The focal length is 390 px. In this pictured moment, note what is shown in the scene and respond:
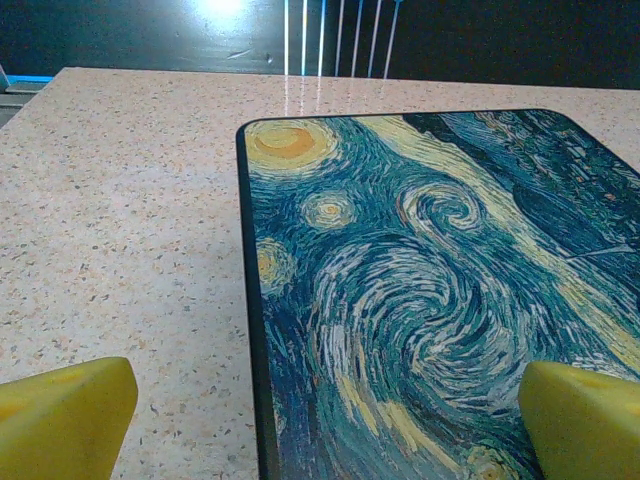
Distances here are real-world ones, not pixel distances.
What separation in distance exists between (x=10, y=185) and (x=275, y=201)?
24.2 centimetres

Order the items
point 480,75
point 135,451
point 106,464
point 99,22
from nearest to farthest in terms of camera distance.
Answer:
1. point 106,464
2. point 135,451
3. point 99,22
4. point 480,75

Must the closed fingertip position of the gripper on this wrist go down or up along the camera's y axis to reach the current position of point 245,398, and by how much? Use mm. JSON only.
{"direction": "down", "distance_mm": 39}

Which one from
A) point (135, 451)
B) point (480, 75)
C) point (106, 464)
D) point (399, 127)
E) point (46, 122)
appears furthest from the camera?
point (480, 75)

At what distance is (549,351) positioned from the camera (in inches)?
4.22

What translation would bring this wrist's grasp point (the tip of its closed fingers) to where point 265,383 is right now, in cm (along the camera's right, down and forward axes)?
(-1.5, 0.2, 0.3)

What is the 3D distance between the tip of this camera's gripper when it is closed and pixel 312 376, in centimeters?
0.6

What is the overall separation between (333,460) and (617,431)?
5.4 centimetres

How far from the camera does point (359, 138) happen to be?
0.586 ft

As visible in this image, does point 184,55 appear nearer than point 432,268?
No

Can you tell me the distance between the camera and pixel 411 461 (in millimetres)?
86

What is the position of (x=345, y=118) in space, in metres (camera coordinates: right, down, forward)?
(0.013, -0.059, 0.191)

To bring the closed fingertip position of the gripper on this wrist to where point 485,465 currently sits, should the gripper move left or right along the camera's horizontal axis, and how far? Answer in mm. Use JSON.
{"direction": "right", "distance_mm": 36}

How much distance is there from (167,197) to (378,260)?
0.196 meters

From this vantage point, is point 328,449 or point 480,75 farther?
point 480,75

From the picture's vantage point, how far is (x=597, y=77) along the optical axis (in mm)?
449

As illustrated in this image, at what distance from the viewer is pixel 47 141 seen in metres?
0.313

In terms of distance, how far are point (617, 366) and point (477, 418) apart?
45 mm

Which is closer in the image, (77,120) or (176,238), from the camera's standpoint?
(176,238)

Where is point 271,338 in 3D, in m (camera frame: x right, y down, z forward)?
(-0.013, 0.027, 0.105)

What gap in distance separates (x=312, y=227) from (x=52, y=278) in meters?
0.172

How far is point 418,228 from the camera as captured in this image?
13.9 cm

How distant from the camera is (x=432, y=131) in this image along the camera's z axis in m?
0.187

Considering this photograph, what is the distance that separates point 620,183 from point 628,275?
0.192 ft

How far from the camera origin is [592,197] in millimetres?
158

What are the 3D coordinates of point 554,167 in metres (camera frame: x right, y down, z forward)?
(0.104, -0.032, 0.172)

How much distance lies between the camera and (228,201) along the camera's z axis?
27.4 cm
